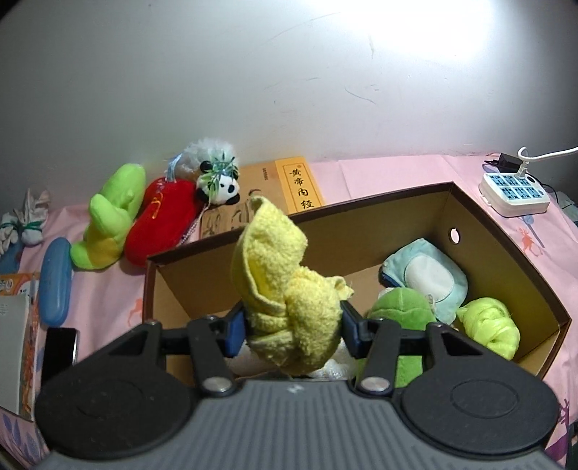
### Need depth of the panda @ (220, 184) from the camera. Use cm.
38.8

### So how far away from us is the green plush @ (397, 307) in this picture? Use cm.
17.9

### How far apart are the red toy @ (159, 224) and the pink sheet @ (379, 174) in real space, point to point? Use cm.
38.2

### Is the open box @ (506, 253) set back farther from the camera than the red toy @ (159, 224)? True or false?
false

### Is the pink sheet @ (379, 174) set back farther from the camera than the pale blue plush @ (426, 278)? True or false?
true

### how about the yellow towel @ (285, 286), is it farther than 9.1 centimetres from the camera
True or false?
true

